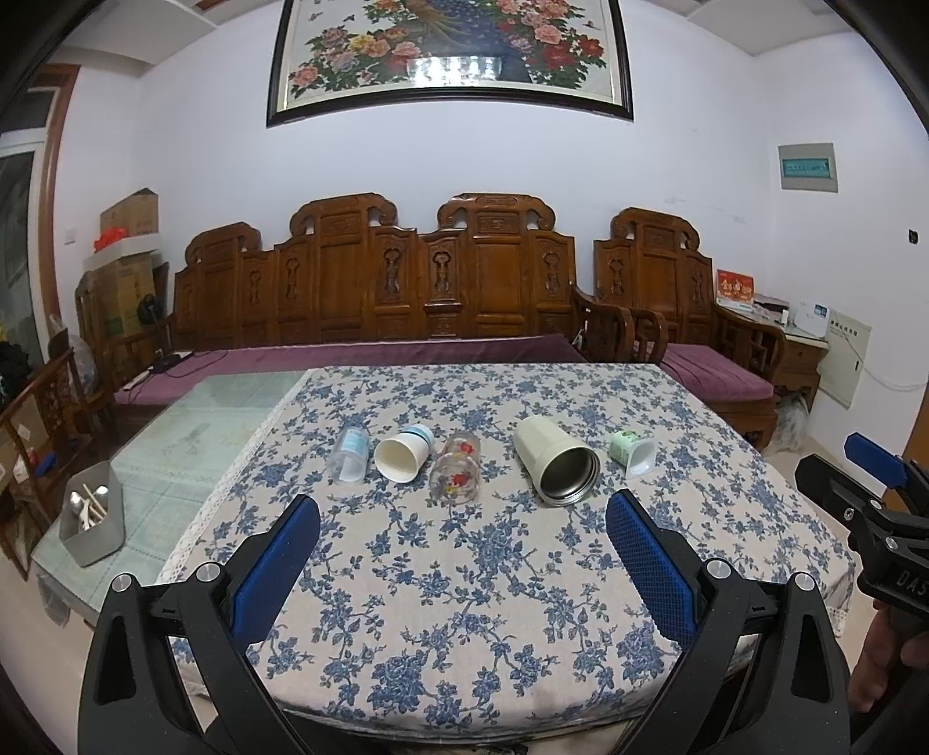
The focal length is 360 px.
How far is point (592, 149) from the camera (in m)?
1.323
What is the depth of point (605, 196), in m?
1.418
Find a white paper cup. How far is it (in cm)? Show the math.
Position in the image: (401, 455)
Edge pixels: (385, 439), (424, 463)
Span in the image = √((424 − 385)² + (463 − 439)²) = 46 px
Actual span ≈ 6.5 cm
Depth = focal length × actual span ÷ span in the image = 360 × 6.5 ÷ 46 = 50.9 cm
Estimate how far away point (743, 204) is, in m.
1.359
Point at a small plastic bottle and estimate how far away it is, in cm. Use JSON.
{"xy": [346, 465], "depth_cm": 48.5}
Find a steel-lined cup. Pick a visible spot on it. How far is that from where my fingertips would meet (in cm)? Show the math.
Where the fingertips would meet: pixel (463, 488), depth ≈ 13.1 cm
Steel-lined cup: pixel (537, 446), depth ≈ 47.0 cm
Forward = object depth − fingertip depth = 47.0 − 13.1 = 33.9 cm
Right of the fingertips ≈ 9.8 cm
Down from the fingertips ≈ 3.5 cm
Straight-line distance = √(forward² + right² + down²) = √(33.9² + 9.8² + 3.5²) = 35.5 cm
